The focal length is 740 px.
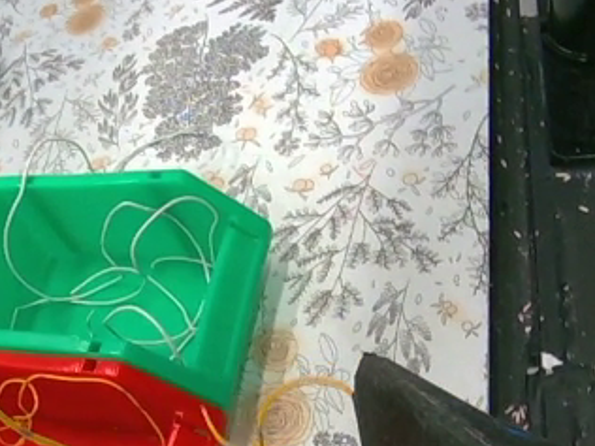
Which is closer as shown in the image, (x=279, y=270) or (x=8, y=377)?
(x=8, y=377)

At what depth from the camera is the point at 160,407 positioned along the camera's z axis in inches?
14.22

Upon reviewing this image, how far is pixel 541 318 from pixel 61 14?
51.6cm

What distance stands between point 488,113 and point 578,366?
17.7 centimetres

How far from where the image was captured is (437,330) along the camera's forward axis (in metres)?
0.414

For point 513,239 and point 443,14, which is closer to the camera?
point 513,239

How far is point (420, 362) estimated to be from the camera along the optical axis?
1.326 ft

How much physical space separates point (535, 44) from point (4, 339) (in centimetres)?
38.6

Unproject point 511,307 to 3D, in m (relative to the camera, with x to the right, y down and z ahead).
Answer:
(0.112, 0.046, 0.419)

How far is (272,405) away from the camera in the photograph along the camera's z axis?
406mm

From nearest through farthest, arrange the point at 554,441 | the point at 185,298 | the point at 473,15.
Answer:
the point at 554,441 < the point at 185,298 < the point at 473,15

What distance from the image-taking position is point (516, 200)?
1.505ft

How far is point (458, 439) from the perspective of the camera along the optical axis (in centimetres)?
10.1

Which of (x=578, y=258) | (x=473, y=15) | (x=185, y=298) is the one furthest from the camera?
(x=473, y=15)

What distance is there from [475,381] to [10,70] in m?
0.496

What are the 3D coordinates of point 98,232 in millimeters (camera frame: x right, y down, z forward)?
(-128, 6, 464)

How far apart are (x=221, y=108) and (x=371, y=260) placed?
0.184 meters

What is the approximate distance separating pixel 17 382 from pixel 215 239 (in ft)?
0.470

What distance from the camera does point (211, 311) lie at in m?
0.398

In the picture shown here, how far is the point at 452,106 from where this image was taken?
1.664 ft

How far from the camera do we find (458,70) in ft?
1.725

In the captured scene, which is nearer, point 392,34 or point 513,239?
point 513,239

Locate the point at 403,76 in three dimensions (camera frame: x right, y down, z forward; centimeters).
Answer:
(7.0, -9.9, 53.5)
